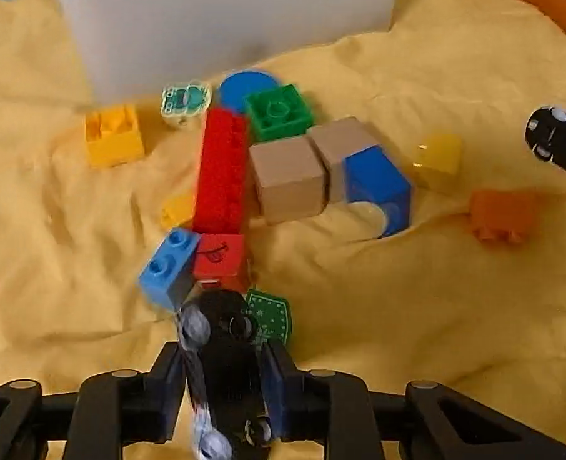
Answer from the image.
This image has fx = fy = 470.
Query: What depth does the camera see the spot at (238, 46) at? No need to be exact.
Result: ~29cm
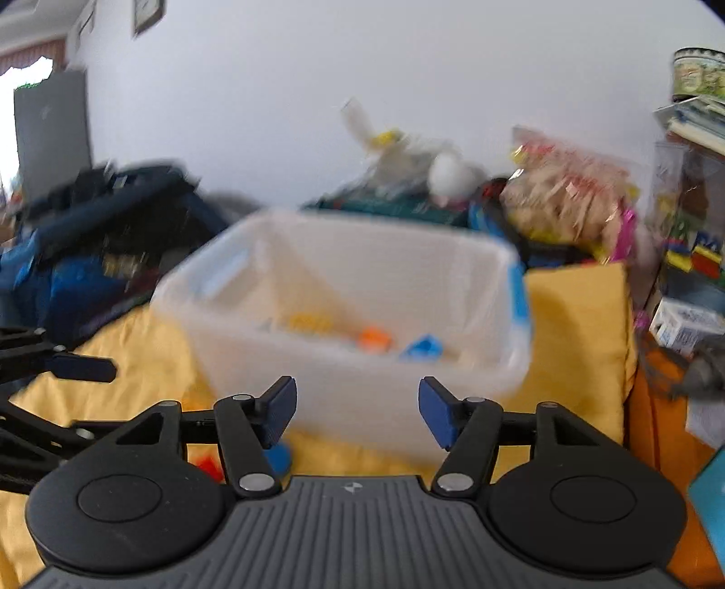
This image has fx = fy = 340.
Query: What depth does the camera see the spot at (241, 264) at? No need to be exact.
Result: ~32cm
